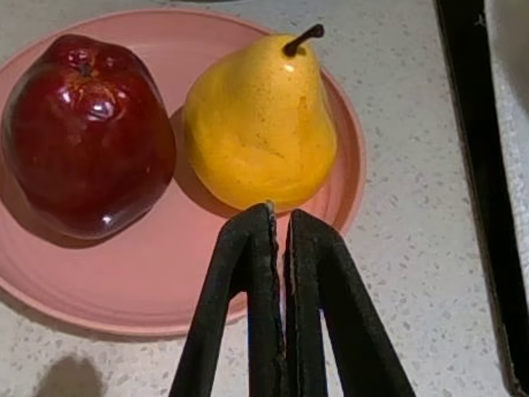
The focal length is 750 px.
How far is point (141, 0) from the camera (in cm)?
43.9
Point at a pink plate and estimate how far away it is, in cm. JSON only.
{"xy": [116, 285], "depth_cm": 32.3}
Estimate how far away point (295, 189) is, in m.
0.323
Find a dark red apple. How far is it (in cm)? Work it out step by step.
Position in the image: (85, 121)
Edge pixels: (25, 73), (155, 202)
Size in pixels = sqrt((155 - 25)^2 + (202 - 73)^2) = 183 px
Real size ≈ 7.2 cm
Depth = focal length * real size / size in pixels = 750 * 7.2 / 183 = 29.5 cm
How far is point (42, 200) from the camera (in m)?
0.296
